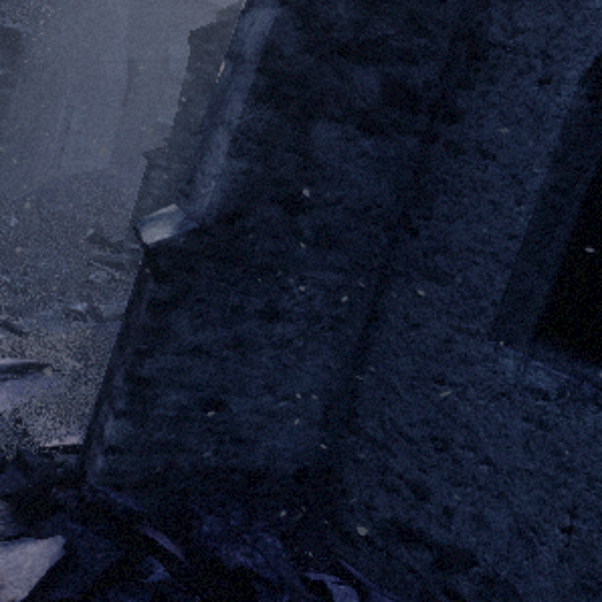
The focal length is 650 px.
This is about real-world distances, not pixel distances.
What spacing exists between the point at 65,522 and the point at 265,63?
2.56 meters

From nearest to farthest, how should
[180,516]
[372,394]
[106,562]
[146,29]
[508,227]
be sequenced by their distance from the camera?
[106,562], [508,227], [180,516], [372,394], [146,29]

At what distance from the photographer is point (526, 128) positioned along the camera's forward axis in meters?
3.45

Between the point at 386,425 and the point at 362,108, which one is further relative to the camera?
the point at 386,425

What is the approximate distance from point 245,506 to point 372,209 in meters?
1.94

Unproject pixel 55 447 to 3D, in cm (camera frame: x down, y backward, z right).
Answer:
(99, -459, -165)

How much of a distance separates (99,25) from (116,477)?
17503mm

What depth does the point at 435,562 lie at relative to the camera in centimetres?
378

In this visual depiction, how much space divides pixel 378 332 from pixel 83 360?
3.59 meters

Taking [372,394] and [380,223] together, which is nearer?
[380,223]

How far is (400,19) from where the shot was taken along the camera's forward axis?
3448 mm

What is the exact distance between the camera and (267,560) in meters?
3.54

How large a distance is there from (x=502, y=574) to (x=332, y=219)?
2.17 m

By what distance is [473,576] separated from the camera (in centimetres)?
362

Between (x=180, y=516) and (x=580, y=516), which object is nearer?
(x=580, y=516)

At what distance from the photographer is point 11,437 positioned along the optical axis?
4.69m

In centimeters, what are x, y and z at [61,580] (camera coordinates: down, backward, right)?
(129, -314, -109)

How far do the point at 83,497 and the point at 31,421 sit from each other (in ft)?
5.15

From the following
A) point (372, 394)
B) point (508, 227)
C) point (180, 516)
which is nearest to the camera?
point (508, 227)

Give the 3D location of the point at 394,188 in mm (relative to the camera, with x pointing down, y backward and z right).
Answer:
(-672, -3795, 572)

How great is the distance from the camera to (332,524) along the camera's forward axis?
168 inches

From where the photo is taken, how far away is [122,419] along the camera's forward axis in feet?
11.7

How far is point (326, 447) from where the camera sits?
170 inches
